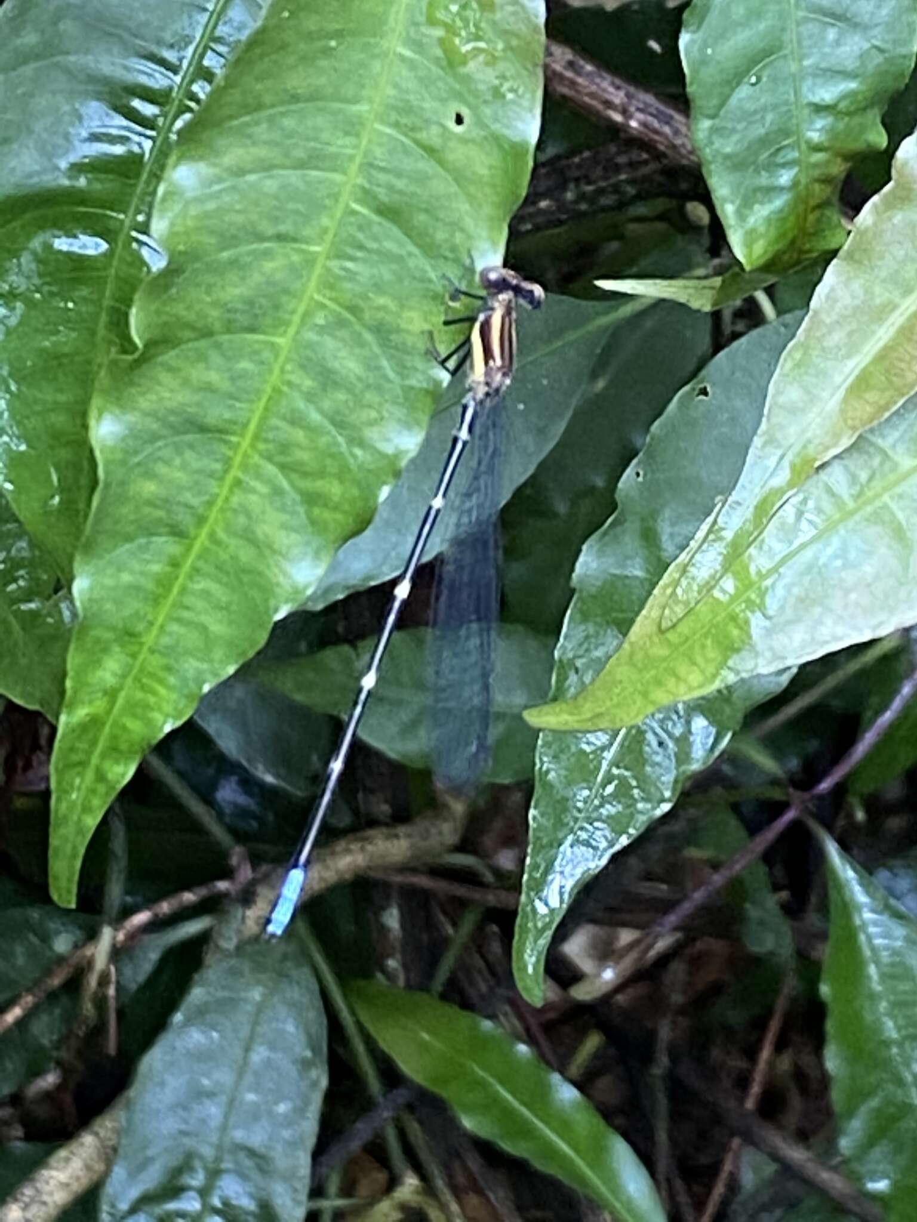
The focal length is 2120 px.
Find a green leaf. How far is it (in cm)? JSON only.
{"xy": [597, 621], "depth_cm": 16.7}
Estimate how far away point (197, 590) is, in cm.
14.3
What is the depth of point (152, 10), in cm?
15.6
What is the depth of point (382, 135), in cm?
14.7
